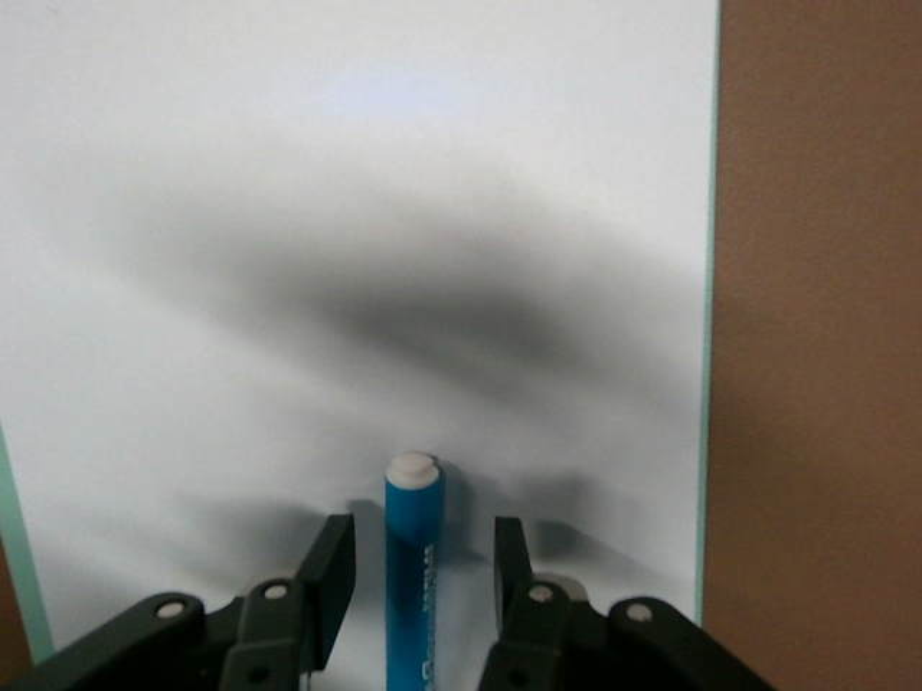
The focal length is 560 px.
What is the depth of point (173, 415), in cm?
16.6
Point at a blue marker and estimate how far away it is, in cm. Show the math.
Location: (414, 577)
Endpoints: (386, 572), (435, 572)
Size in the image = 435 - 386 = 49 px
Physical size ≈ 1.4 cm
Depth = focal length × physical size / size in the image = 560 × 1.4 / 49 = 16.0 cm
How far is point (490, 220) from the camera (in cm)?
15.2
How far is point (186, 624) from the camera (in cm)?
10.4
